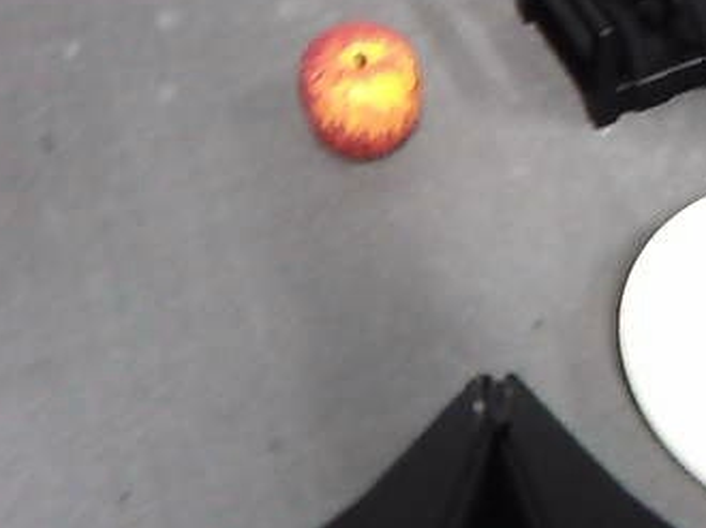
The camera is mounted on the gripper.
Question: If I'm looking through this camera, how far away is the apple at (358,71)?
1: 1.43 meters
2: 0.88 meters
3: 2.33 meters
4: 0.54 meters
Answer: 4

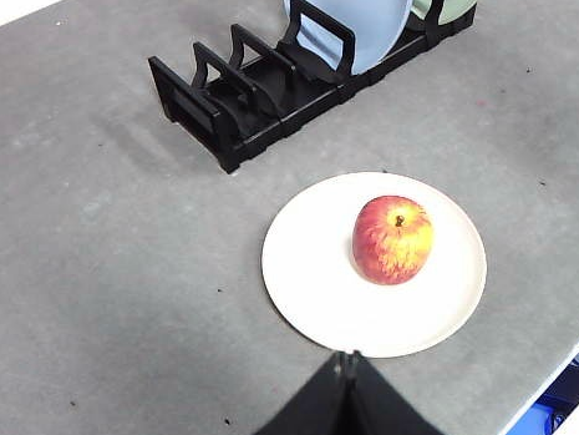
Question: If I'm looking through this camera, how far away is the rack at (228,126)?
1: 0.99 meters
2: 0.56 meters
Answer: 2

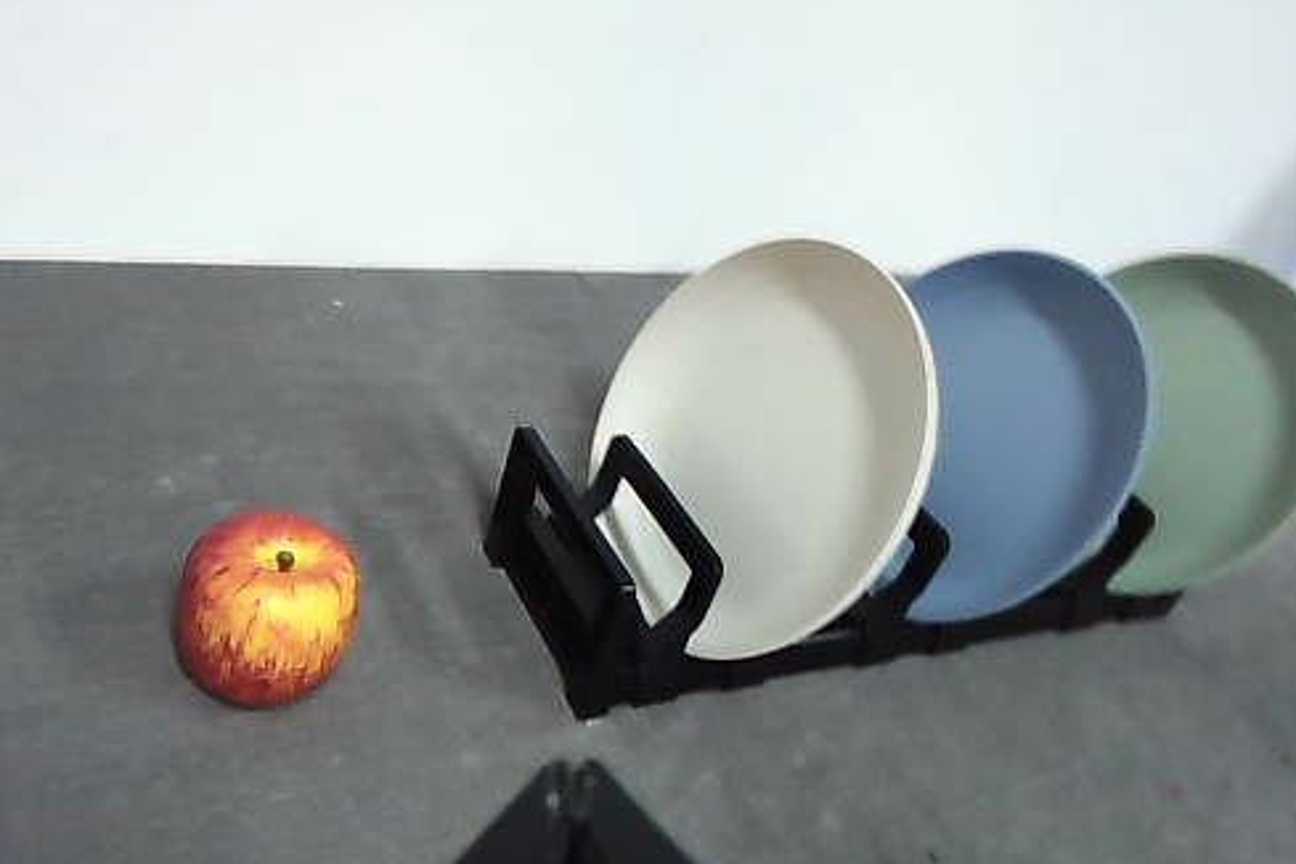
Question: If I'm looking through this camera, how far away is the sage-green plate at (1244,351)?
1: 0.48 meters
2: 0.68 meters
3: 0.96 meters
4: 0.34 meters
Answer: 2

